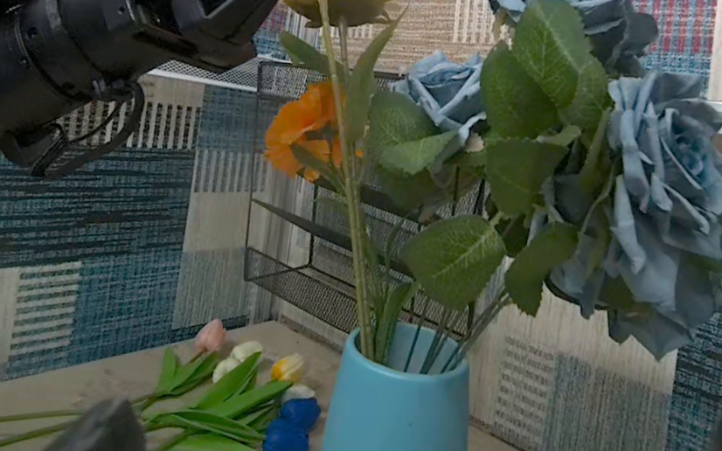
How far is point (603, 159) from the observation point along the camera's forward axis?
0.239 metres

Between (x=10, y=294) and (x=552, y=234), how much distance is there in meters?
0.747

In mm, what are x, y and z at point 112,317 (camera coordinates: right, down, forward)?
(-337, 108, 898)

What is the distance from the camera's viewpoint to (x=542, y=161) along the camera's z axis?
0.809 ft

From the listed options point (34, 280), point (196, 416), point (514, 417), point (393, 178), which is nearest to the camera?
point (393, 178)

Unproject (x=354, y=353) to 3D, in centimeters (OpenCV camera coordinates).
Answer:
(-0.1, 6.1, 33.6)

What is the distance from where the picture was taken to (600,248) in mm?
254

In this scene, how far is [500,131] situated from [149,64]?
7.06 inches

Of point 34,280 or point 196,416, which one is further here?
point 34,280

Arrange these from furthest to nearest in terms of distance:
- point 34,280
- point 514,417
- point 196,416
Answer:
point 34,280
point 514,417
point 196,416

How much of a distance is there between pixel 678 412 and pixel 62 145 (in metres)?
0.609

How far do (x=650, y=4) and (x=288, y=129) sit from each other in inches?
17.44

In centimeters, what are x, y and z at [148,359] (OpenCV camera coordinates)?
(-26.5, 14.9, 83.1)

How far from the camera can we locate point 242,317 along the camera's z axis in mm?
1056

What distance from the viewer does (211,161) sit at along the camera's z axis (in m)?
0.944

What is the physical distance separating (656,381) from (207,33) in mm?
576

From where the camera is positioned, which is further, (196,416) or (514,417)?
(514,417)

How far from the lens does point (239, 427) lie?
0.658 metres

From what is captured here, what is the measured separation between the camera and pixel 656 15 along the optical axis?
1.922 ft

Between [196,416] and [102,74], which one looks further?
[196,416]

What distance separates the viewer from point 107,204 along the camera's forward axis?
851mm

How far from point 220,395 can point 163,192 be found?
0.331m

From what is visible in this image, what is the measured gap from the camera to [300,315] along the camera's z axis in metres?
0.998
